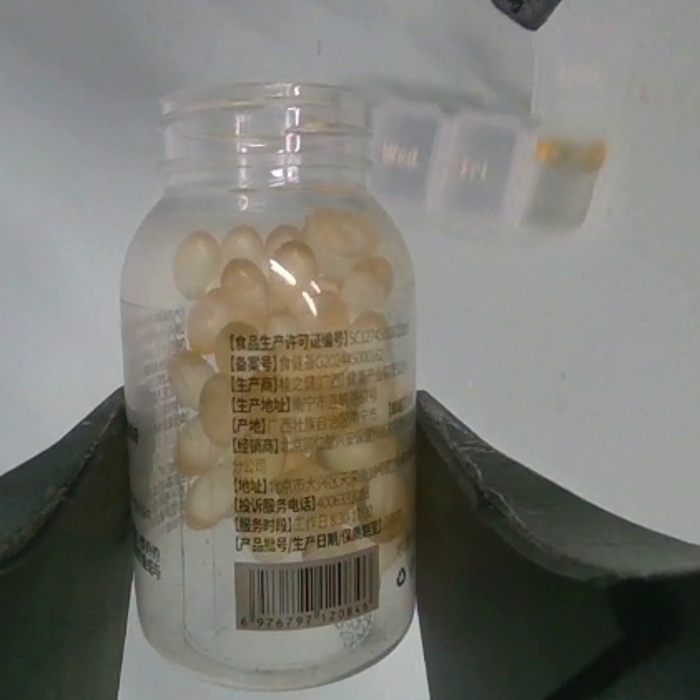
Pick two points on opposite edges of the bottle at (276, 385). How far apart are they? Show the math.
Physical size: about 4.7 cm
Endpoints: (124, 388), (412, 384)
Size in the image = sqrt((412 - 124)^2 + (388 - 384)^2) = 288 px
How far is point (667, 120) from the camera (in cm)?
24.7
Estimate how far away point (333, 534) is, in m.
0.107
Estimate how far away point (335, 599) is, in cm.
10.8
